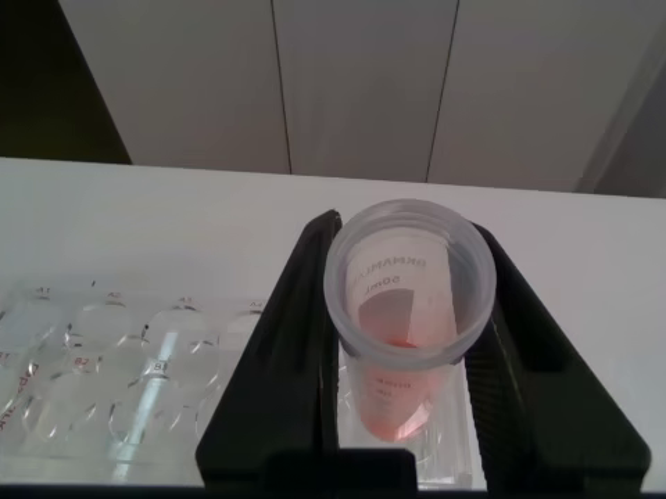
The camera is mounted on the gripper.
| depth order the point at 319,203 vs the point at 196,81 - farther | the point at 196,81 |
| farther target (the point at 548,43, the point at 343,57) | the point at 343,57 |
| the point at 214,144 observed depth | 116.3 cm |
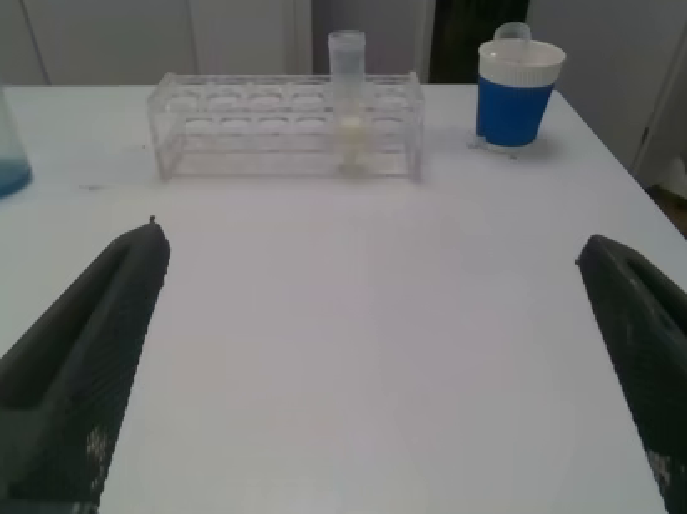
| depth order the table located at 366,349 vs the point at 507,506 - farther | the table located at 366,349 |
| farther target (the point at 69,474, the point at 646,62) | the point at 646,62 |
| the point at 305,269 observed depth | 39.6 cm |
